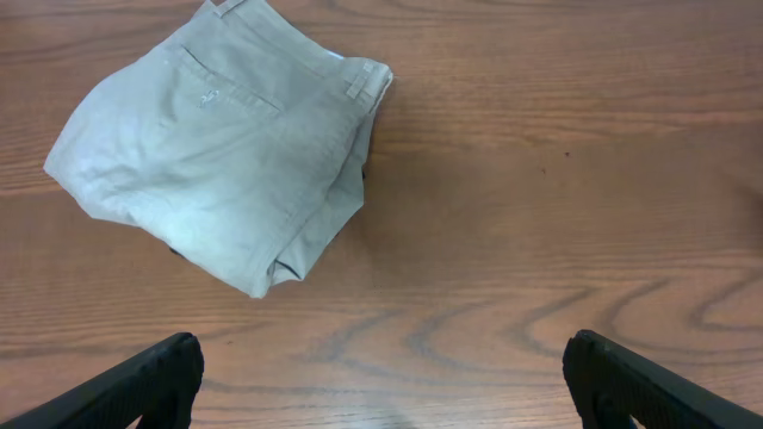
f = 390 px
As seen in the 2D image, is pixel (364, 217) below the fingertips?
no
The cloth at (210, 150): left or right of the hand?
left
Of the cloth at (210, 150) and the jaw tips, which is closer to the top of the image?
the cloth at (210, 150)
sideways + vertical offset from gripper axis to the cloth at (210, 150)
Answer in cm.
15.4 to the left and 2.7 down
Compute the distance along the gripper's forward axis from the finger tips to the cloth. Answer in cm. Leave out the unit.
26.1
